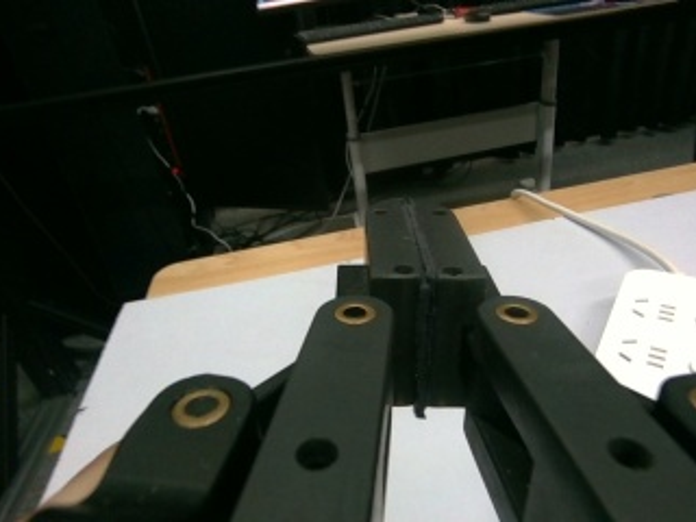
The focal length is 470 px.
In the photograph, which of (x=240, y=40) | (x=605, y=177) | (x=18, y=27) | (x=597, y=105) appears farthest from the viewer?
(x=597, y=105)

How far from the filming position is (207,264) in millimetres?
514

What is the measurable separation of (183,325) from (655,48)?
10.093ft

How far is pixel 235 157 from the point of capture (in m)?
2.16

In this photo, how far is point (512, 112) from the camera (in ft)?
6.30

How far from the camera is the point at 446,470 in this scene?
242mm

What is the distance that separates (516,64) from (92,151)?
6.204 ft

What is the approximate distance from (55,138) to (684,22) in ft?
10.09

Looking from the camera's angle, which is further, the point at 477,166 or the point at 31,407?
the point at 477,166

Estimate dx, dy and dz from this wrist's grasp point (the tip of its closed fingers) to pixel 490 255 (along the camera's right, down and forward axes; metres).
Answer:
(0.111, -0.007, 0.303)

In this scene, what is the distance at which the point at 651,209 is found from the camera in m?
0.44

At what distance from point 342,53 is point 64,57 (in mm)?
782

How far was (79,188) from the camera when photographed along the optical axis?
1.39 meters

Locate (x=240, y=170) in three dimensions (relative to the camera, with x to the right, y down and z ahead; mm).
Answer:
(-490, -413, 2191)

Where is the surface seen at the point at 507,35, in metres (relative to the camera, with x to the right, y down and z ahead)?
(0.381, -0.536, 1.101)

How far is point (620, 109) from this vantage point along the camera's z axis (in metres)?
2.62

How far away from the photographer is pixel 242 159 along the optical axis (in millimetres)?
2158

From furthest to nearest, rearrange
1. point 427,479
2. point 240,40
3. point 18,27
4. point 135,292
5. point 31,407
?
point 240,40, point 135,292, point 31,407, point 18,27, point 427,479

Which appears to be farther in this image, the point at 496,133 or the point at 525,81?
the point at 525,81

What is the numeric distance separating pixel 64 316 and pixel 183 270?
1.03m

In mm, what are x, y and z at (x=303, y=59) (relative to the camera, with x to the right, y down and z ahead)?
(-99, -451, 1062)

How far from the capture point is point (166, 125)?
2066 millimetres

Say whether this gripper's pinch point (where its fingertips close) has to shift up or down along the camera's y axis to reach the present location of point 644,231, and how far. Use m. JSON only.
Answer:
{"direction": "up", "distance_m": 0.029}

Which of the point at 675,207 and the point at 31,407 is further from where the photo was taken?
the point at 31,407

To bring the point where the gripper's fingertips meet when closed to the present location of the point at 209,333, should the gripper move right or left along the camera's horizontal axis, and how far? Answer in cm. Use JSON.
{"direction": "left", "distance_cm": 12.3}

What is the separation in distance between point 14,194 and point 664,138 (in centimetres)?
306.5

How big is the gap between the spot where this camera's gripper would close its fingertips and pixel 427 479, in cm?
17.0
